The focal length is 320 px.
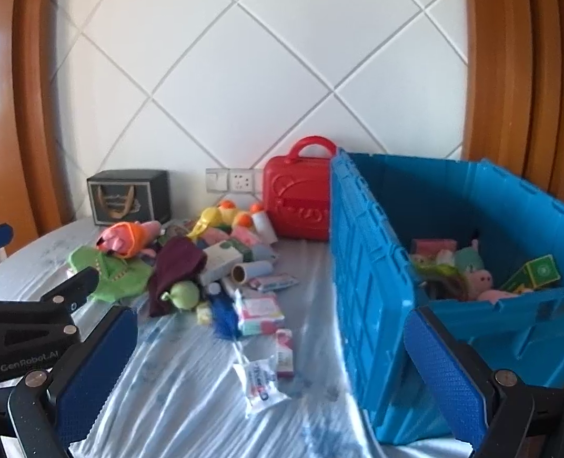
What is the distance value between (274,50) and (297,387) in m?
0.892

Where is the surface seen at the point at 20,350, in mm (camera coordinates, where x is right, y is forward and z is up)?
(-122, 108, -60)

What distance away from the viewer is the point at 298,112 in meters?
0.958

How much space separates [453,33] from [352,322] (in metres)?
0.963

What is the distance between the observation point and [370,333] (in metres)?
0.305

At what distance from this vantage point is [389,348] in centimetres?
26.6

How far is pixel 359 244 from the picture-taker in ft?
1.209

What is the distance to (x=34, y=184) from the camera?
98.9cm

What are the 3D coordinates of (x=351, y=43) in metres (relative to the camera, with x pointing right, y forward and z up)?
(0.215, 0.853, 0.559)

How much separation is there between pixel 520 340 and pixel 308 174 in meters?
0.701

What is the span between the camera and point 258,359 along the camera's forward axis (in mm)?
549

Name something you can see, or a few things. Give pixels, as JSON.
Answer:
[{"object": "crate", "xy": [487, 269]}]

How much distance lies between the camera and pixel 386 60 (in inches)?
34.10

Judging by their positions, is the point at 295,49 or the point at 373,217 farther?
the point at 295,49

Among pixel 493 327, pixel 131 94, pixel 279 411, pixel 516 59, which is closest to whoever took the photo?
pixel 493 327

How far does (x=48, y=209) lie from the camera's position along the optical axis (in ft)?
3.395

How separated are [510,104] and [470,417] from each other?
1.030 meters

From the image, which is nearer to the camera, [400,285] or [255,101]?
[400,285]
